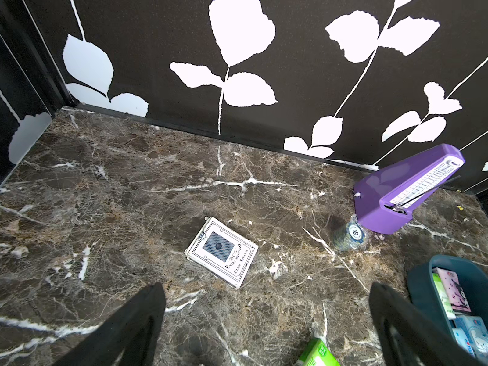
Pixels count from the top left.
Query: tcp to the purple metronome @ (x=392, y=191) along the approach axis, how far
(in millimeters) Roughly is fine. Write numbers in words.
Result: two hundred eighty-one millimetres
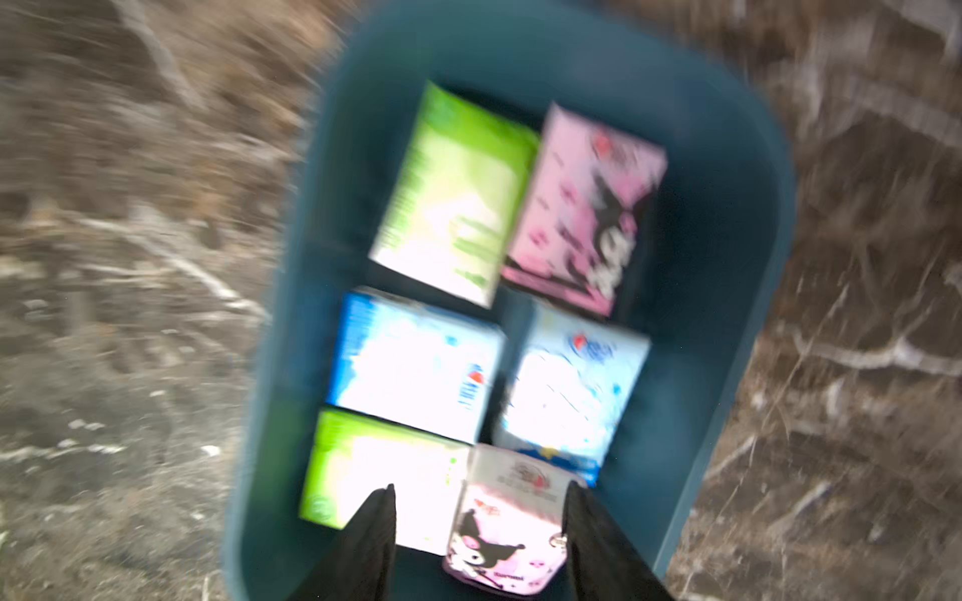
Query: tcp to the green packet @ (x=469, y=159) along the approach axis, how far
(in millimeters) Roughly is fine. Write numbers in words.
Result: eighty-eight millimetres
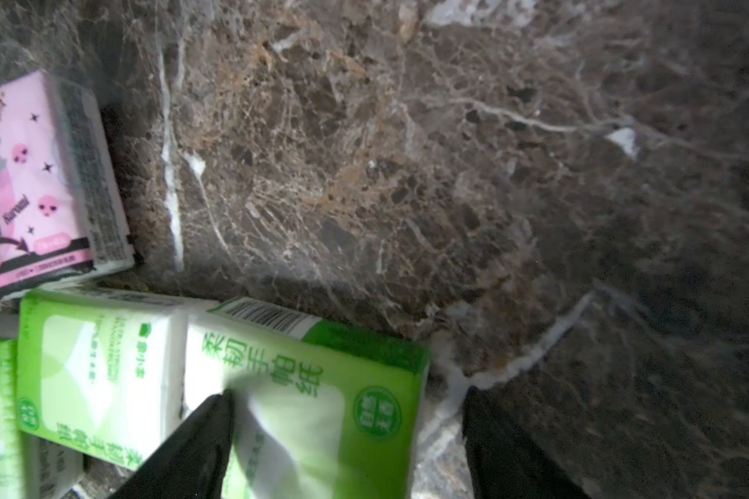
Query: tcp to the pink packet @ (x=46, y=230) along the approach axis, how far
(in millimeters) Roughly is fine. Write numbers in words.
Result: thirty-nine millimetres
